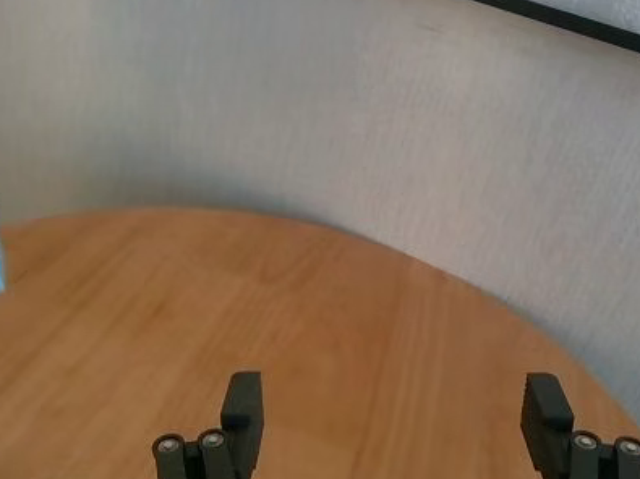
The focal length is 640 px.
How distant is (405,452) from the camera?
400 mm

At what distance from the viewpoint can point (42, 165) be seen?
81.7cm

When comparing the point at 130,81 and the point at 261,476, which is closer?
the point at 261,476

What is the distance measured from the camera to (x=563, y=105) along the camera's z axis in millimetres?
477

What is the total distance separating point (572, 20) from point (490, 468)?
0.30 m

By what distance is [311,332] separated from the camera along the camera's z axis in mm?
480

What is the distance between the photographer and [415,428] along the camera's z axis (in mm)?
418

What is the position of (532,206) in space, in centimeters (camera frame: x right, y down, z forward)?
(17.6, -2.8, 52.1)

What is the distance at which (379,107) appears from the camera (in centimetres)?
55.5

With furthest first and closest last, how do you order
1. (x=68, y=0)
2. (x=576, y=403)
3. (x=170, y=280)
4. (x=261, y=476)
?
(x=68, y=0) → (x=170, y=280) → (x=576, y=403) → (x=261, y=476)

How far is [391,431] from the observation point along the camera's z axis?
412 millimetres

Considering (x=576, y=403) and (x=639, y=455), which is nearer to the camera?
(x=639, y=455)

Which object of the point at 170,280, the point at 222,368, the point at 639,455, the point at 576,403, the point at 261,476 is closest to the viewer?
the point at 639,455

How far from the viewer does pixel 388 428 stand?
0.41 m

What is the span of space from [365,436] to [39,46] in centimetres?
59.3

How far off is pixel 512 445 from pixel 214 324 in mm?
223

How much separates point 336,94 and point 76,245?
254 millimetres

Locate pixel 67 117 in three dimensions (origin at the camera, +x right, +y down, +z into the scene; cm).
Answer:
(-29.7, -14.4, 76.1)

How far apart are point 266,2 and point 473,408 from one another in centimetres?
38.7

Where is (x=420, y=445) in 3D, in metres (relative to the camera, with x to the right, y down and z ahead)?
(0.064, 0.131, 0.405)

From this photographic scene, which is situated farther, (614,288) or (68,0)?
(68,0)

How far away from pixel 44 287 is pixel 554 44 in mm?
414

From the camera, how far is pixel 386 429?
413 mm
